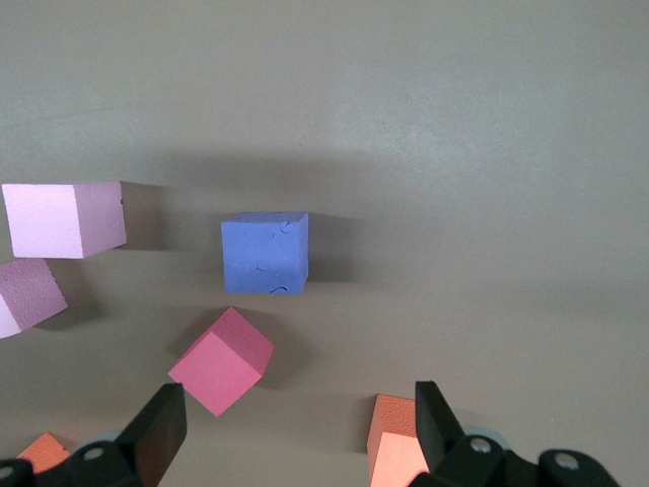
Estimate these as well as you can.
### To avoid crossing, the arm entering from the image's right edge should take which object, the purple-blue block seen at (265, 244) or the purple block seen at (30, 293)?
The purple-blue block

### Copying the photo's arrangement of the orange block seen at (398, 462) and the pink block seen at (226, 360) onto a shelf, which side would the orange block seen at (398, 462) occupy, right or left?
Right

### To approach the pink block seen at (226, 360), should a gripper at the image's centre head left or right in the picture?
Left

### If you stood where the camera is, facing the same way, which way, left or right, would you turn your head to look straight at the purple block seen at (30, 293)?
Left

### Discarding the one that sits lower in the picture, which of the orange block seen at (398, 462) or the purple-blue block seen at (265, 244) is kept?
The purple-blue block

